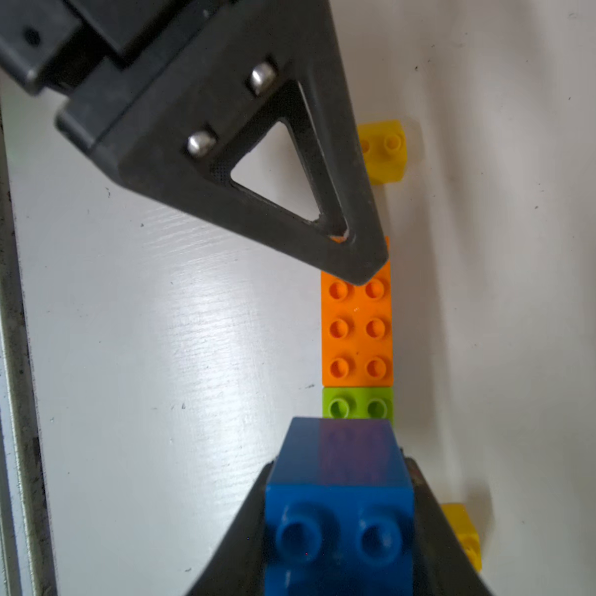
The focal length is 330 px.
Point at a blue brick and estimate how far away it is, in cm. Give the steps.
Position in the image: (339, 491)
Endpoints: (265, 506), (413, 507)
Span in pixels = sqrt((413 - 265)**2 + (507 - 506)**2) = 148 px
Actual span ~ 3.2 cm
Distance = focal length * actual span / span in pixels = 330 * 3.2 / 148 = 7.1 cm
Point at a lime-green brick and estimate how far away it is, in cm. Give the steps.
Position in the image: (348, 402)
Endpoints: (323, 405), (393, 405)
Span in pixels = 393 - 323 = 70 px
Actual span ~ 3.0 cm
Distance = focal length * actual span / span in pixels = 330 * 3.0 / 70 = 14.1 cm
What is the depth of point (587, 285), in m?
0.199
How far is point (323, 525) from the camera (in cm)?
7.2
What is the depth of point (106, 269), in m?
0.220
